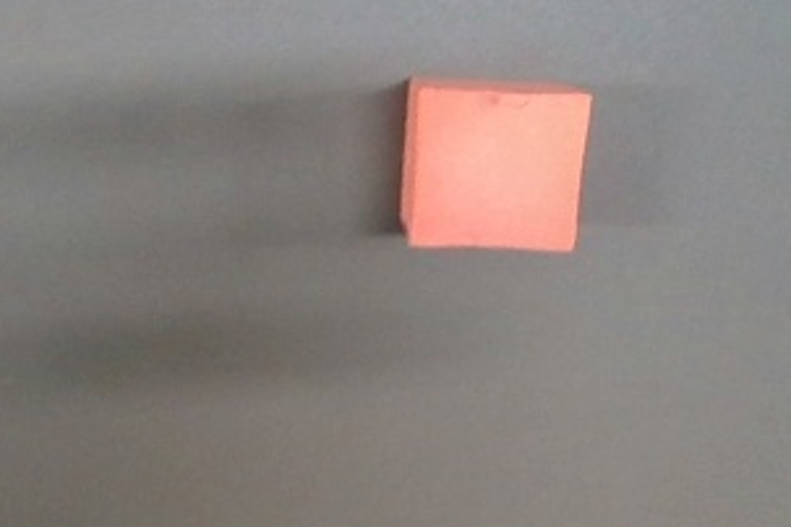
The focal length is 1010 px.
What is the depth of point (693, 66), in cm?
41.2
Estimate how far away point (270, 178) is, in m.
0.430
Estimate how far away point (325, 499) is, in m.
0.467
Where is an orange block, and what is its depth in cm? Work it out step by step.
Location: (494, 147)
Endpoints: (406, 161), (580, 168)
Size in the image = sqrt((580 - 406)**2 + (168 - 161)**2) = 174 px
Real size ~ 6.5 cm
Distance from the camera = focal length * real size / size in the image = 1010 * 6.5 / 174 = 37.7 cm
